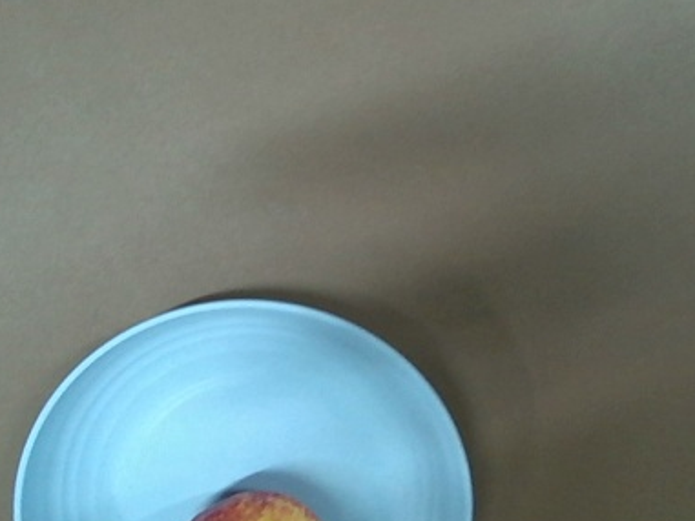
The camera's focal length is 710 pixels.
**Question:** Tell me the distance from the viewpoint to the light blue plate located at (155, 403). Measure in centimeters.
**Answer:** 31.6

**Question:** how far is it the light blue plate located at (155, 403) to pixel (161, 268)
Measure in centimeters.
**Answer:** 6.1

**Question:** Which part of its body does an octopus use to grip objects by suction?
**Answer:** An octopus grips objects with the suckers on its arms.

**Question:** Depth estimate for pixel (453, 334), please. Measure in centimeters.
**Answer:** 32.4

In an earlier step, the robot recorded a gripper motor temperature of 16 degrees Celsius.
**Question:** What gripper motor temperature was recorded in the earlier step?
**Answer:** The recorded gripper motor temperature was 16 degrees Celsius.

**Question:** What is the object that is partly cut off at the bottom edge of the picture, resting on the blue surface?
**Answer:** It is a rounded red and yellow object that resembles a peach or a similar fruit.

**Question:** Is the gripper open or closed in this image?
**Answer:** The gripper is not visible.

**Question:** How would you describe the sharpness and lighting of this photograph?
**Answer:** The photograph is somewhat soft and grainy, with dim, uneven lighting and diffuse shadows.

